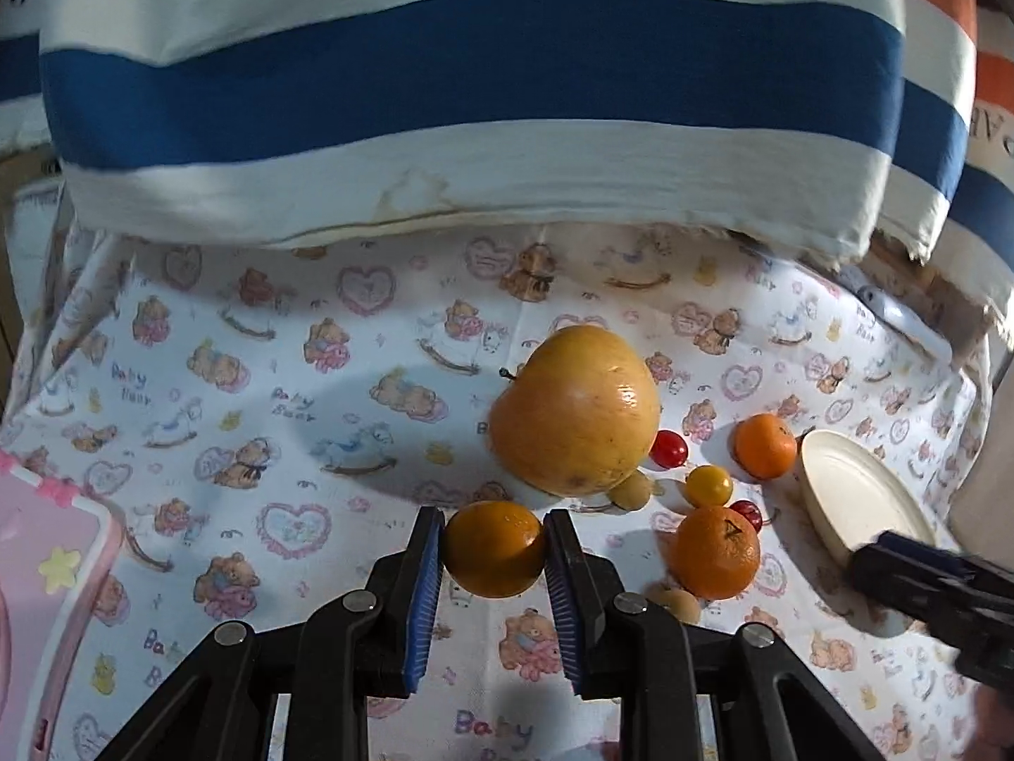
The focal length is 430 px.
Pushing the striped towel at 246,89 from its left side in the image, would it travel toward the middle or the edge of the photo?
the middle
To drop the plate at 852,499 out of the shot soonest, which way should the camera pan, left or right?
left
